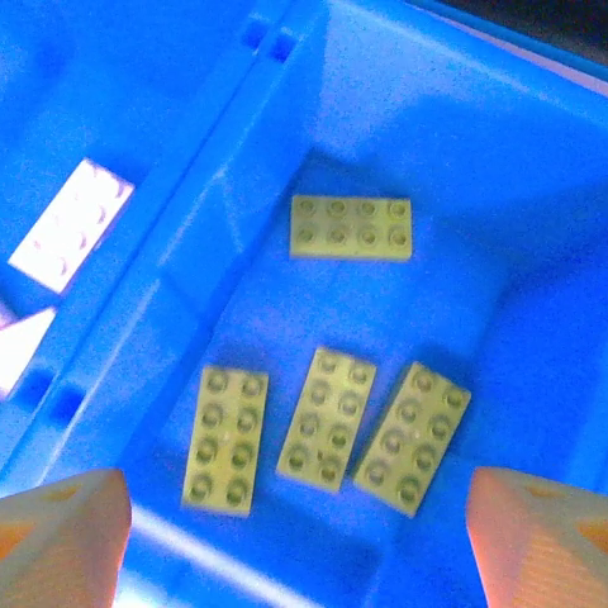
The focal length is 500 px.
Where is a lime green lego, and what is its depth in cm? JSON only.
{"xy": [219, 475], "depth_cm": 22.6}
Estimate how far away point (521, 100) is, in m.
0.172
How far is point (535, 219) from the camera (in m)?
0.220
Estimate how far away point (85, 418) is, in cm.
14.6
